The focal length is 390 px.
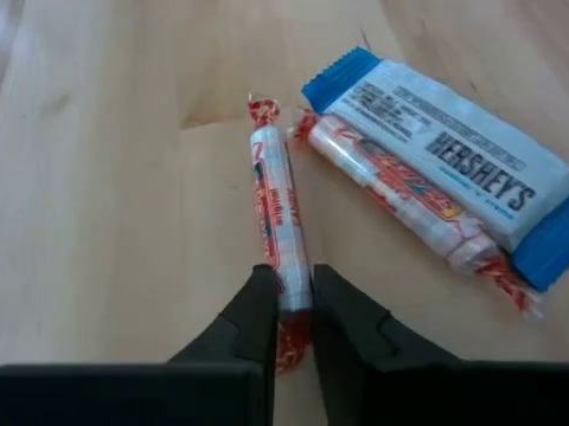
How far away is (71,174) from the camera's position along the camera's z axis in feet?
0.466

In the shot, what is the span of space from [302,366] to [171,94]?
116 millimetres

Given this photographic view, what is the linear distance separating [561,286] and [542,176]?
0.099 ft

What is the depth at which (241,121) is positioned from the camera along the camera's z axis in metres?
0.143

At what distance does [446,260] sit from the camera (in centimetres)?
11.1

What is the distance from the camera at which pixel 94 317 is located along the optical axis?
0.116 m

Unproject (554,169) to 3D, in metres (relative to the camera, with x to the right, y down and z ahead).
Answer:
(0.074, -0.012, 0.111)

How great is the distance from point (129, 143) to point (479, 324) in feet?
0.431

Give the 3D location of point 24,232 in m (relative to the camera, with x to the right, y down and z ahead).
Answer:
(-0.095, 0.007, 0.133)

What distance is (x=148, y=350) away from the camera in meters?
0.109

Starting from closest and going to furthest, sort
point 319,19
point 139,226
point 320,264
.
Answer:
point 320,264, point 139,226, point 319,19

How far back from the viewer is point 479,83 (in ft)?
0.452

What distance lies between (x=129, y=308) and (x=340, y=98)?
97 millimetres

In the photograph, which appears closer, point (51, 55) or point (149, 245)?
point (149, 245)

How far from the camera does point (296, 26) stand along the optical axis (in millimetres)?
162

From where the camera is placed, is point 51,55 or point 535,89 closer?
point 535,89

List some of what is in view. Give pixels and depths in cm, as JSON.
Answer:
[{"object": "blue-and-white bar", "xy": [455, 154], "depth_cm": 11.7}, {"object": "red-and-white roll candy", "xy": [274, 202], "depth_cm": 11.3}]

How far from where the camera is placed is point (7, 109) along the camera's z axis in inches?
6.43
